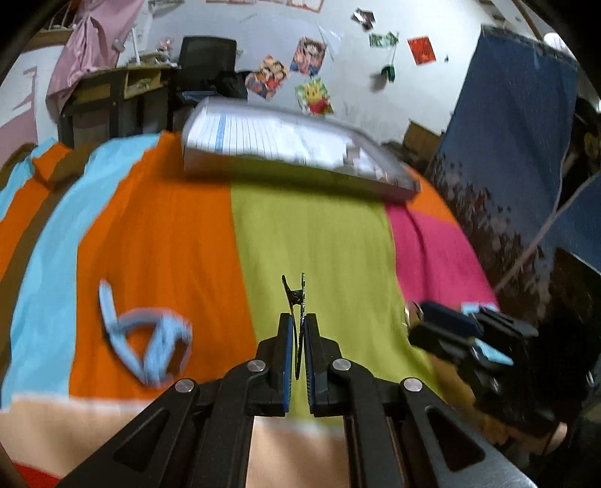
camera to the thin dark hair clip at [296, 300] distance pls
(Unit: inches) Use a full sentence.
The distance from the camera to the thin dark hair clip at [296, 300] is 5 in.
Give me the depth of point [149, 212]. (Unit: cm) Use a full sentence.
Measured from the camera, point [149, 212] is 20 cm away.
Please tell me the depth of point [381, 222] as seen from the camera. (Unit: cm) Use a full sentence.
Relative to the camera, point [381, 222] sits at a depth of 31 cm.
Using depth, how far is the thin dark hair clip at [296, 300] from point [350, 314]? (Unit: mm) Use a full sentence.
A straight line from the thin dark hair clip at [296, 300] to point [350, 314] would be 131 mm long.
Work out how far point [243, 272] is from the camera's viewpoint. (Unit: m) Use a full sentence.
Along the camera's viewing axis, point [243, 272] is 0.20 m out.
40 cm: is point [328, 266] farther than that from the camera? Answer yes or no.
No
